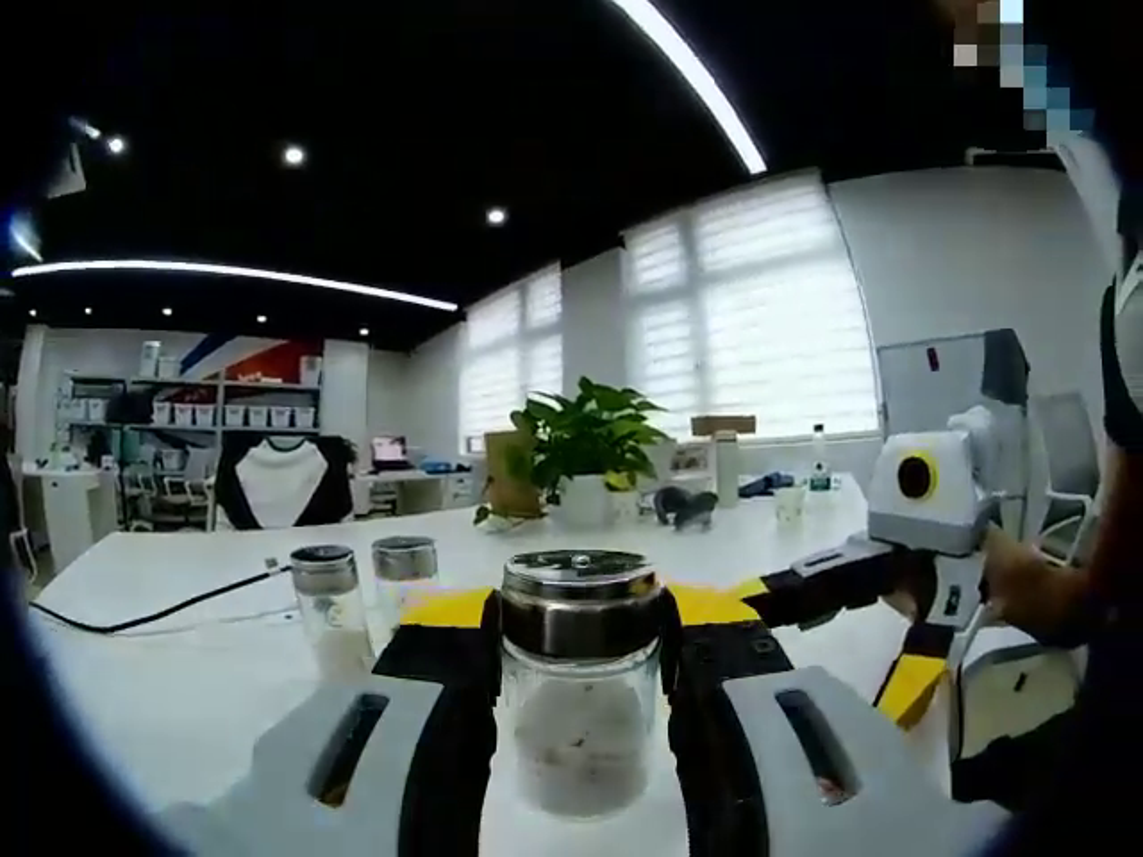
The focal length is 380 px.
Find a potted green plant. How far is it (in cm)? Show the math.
Position in the image: (590, 445)
Edge pixels: (539, 488), (636, 391)
Span in pixels = √((636 − 539)² + (488 − 391)²) = 137 px
Physical span ≈ 33.2 cm
Distance from the camera = focal length × physical span ÷ span in pixels = 380 × 33.2 ÷ 137 = 92.1 cm
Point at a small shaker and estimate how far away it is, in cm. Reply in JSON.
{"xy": [324, 570], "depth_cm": 19.9}
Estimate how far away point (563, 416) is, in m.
0.895
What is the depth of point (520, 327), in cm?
359.0
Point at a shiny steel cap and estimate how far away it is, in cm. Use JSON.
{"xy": [584, 606], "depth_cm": 8.5}
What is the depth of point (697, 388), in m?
2.429
